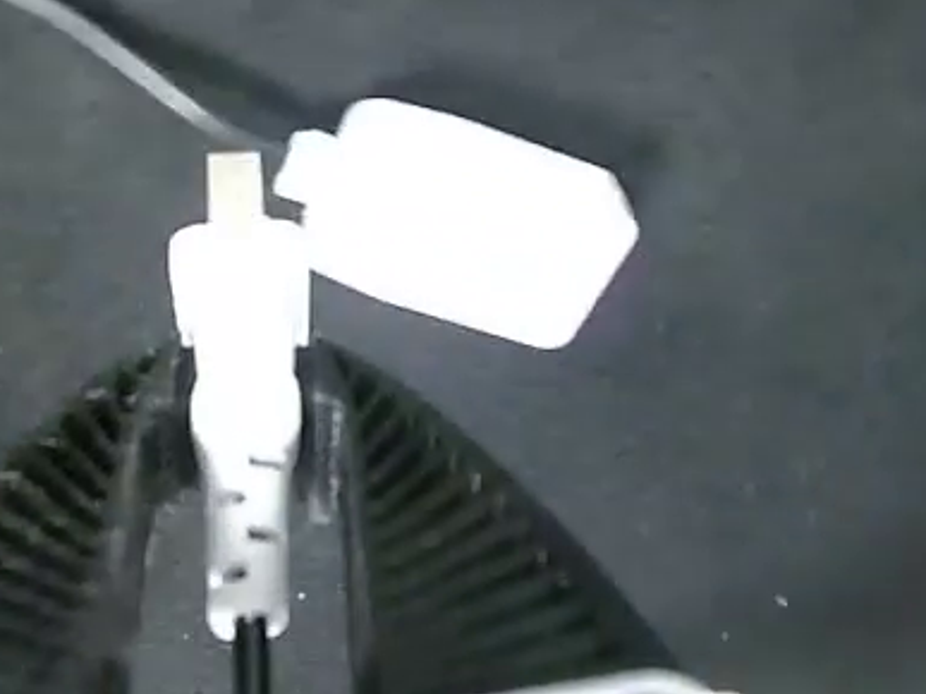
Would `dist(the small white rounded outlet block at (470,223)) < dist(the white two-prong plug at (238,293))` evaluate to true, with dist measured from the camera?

no

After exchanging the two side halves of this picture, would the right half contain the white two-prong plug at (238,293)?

yes

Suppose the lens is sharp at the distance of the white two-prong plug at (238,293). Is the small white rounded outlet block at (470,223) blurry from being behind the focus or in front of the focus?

behind the focus

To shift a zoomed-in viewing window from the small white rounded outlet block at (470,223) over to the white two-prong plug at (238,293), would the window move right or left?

left

